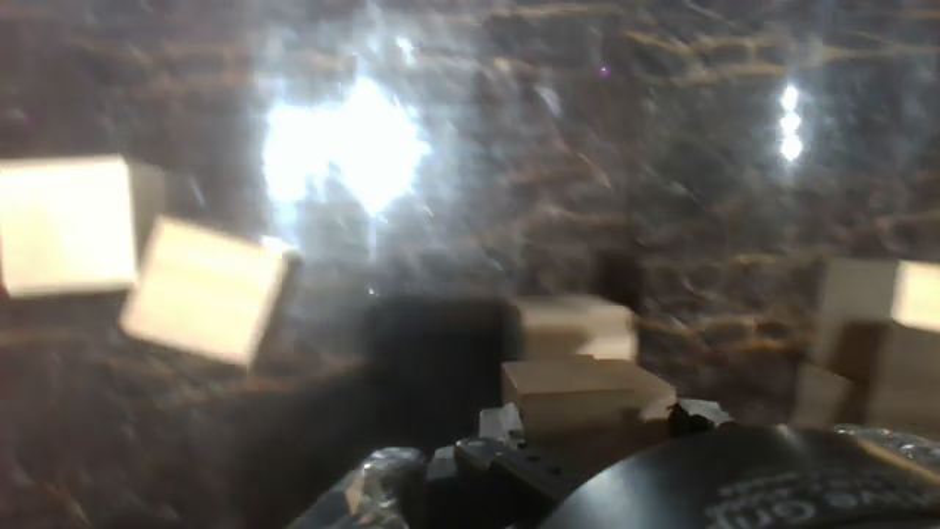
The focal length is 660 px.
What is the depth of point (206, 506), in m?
0.319
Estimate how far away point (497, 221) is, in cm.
33.0
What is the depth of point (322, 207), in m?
0.317
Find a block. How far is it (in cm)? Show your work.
Pixel: (203, 294)
Edge pixels: (142, 274), (271, 312)
Size in the image = sqrt((271 - 142)^2 + (312 - 274)^2) = 134 px
Actual size ≈ 5.1 cm
Depth = focal length * actual size / size in the image = 660 * 5.1 / 134 = 25.1 cm
